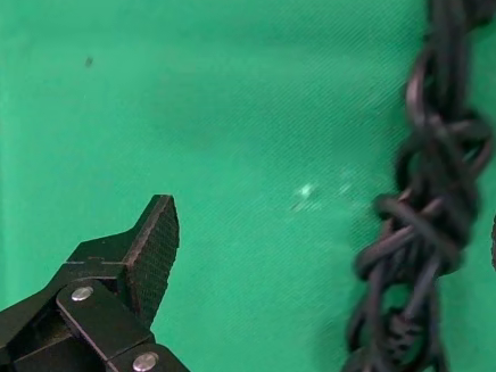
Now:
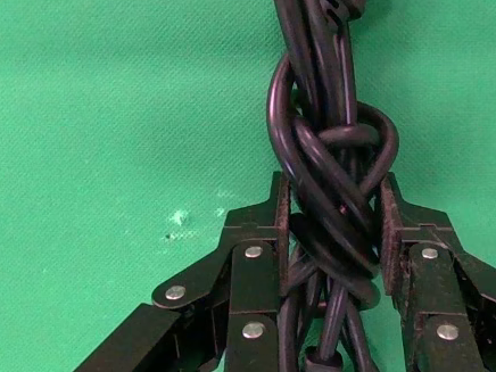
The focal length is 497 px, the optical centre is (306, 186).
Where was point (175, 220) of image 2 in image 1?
[303, 192]
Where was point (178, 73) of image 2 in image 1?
[321, 61]
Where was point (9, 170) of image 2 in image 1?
[158, 136]
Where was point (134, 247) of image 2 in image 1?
[262, 215]
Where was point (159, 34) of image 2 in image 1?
[308, 26]
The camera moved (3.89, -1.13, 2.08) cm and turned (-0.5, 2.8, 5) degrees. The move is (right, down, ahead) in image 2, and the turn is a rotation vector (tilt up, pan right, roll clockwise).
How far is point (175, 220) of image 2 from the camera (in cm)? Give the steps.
In image 1: (303, 192)
Lens distortion: small
With the camera's turn undone = (303, 192) rotated by (0.5, -2.8, -5) degrees = (279, 189)
Parallax in x = 279 - 175 = 104 px
Pixels from centre = 279 - 306 = -27 px
Depth = (focal length * move right - pixels from centre * move ahead) / parallax = (497 * 3.89 - (-27) * 2.08) / 104 = (1933.33 - (-56.16)) / 104 = 1989.49 / 104 = 19.1 cm
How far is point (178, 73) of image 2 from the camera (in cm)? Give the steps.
In image 1: (321, 61)
Lens distortion: small
With the camera's turn undone = (321, 61) rotated by (0.5, -2.8, -5) degrees = (286, 57)
Parallax in x = 286 - 178 = 108 px
Pixels from centre = 286 - 306 = -20 px
Depth = (focal length * move right - pixels from centre * move ahead) / parallax = (497 * 3.89 - (-20) * 2.08) / 108 = (1933.33 - (-41.6)) / 108 = 1974.93 / 108 = 18.3 cm
